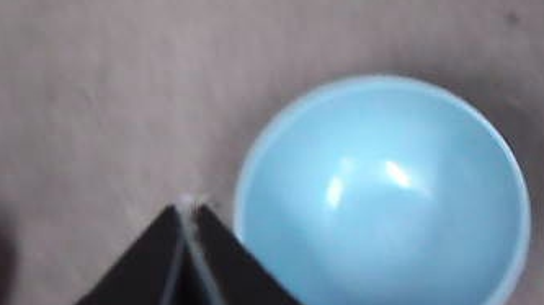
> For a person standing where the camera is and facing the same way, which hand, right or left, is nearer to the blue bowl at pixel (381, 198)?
Right.
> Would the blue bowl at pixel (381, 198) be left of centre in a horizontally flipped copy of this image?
Yes.
